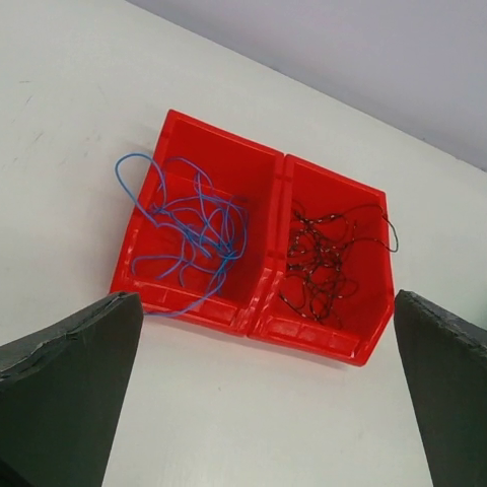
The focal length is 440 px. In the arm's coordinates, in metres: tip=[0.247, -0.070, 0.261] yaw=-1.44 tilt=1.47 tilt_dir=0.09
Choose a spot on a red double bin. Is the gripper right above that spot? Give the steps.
Red double bin: at (332, 350)
Going straight down, the gripper lands at: (146, 434)
Error right in the image ≈ 0.151 m
Error up in the image ≈ 0.079 m
Image right, in the arm's axes = (cos(yaw), sin(yaw)) = (cos(-1.44), sin(-1.44)) = (0.130, -0.991)
Image up, in the arm's axes = (-sin(yaw), cos(yaw)) = (0.991, 0.130)
Move = error right × image right + error up × image up = 0.151 × (0.130, -0.991) + 0.079 × (0.991, 0.130) = (0.098, -0.139) m
Target = tip + move = (0.247, -0.070) + (0.098, -0.139) = (0.345, -0.209) m
Length of the move = √(0.098² + (-0.139)²) = 0.170 m
Lined up (within 0.02 m)? 0.170 ≥ 0.02, so no
